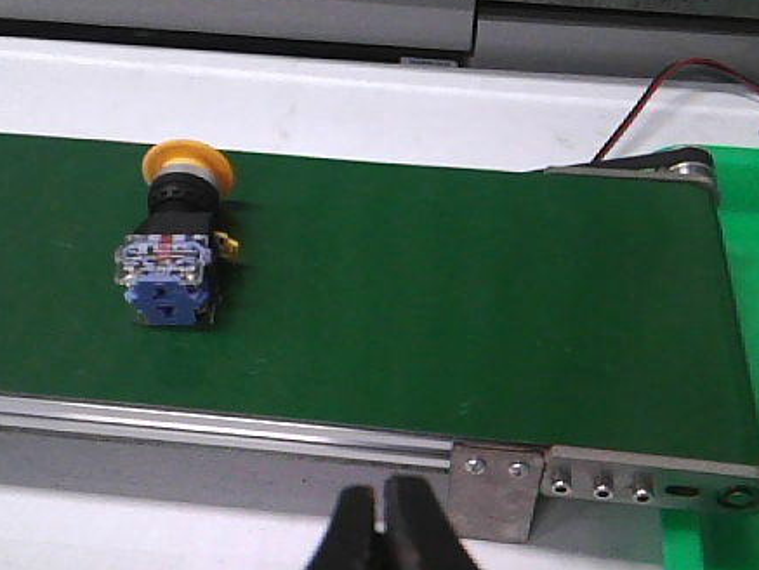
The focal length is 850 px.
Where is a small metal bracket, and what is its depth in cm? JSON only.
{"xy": [494, 478], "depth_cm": 31.3}
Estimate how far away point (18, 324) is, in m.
0.338
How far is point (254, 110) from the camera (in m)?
0.539
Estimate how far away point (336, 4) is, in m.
0.549
